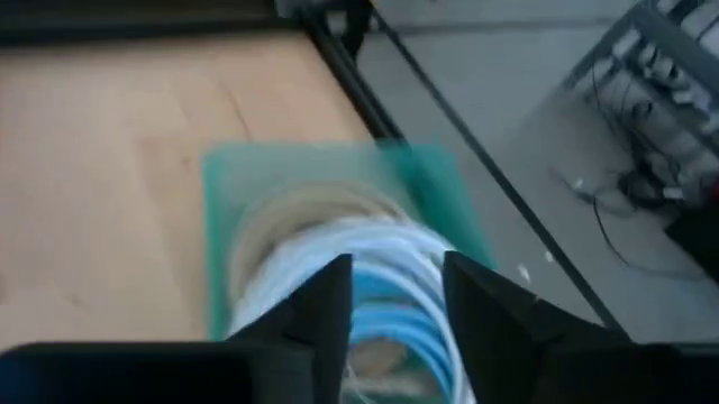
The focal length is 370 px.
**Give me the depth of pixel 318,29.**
Its depth is about 1.3 ft.

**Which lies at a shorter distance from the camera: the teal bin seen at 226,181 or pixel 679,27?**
The teal bin seen at 226,181 is nearer the lens.

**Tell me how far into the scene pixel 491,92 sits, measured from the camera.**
I'd say 6.6 ft.

